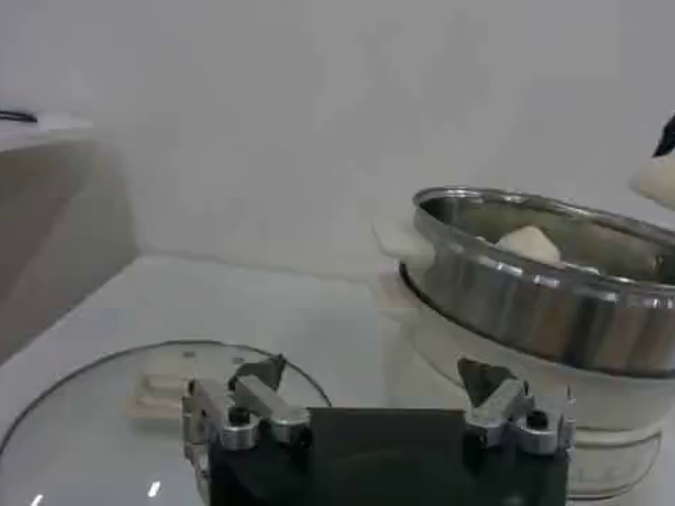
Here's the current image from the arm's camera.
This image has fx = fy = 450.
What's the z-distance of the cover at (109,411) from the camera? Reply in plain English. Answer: Relative to the camera, the cover at (109,411) sits at a depth of 17.3 in.
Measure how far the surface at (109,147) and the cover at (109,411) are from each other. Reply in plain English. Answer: The straight-line distance between the surface at (109,147) and the cover at (109,411) is 18.5 in.
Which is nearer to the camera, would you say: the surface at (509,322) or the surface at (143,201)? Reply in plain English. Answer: When the surface at (509,322) and the surface at (143,201) are compared by distance to the camera, the closer is the surface at (509,322).
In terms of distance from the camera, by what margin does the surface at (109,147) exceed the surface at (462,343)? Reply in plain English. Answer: The range offset of the surface at (109,147) beyond the surface at (462,343) is 15.0 in.
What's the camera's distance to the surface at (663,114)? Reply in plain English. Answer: The surface at (663,114) is at a depth of 25.7 in.
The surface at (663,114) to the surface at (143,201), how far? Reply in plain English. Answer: Taking depth into account, the surface at (663,114) and the surface at (143,201) are 32.7 in apart.
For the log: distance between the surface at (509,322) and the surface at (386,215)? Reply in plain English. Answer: The direct distance between the surface at (509,322) and the surface at (386,215) works out to 17.1 in.
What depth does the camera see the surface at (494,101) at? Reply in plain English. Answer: The surface at (494,101) is at a depth of 26.2 in.
